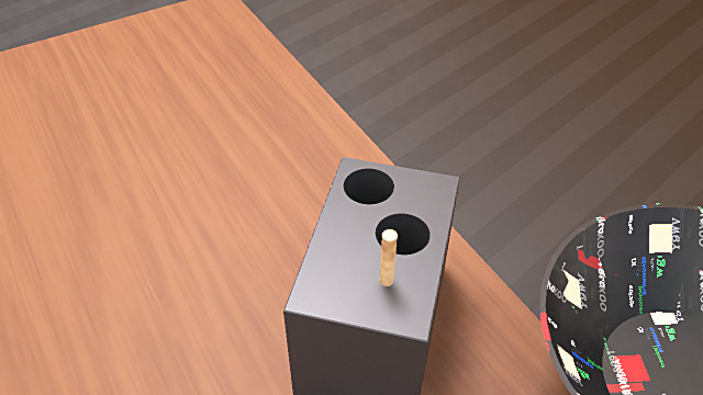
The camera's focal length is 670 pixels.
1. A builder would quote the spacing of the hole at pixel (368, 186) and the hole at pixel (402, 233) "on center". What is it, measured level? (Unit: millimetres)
About 33 millimetres.
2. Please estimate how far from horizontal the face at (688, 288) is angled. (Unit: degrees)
About 46°.
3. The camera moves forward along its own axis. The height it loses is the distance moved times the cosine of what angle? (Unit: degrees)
About 44°.
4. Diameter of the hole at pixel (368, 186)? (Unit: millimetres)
About 24 millimetres.
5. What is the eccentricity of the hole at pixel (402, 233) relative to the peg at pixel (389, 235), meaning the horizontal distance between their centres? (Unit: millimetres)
About 27 millimetres.
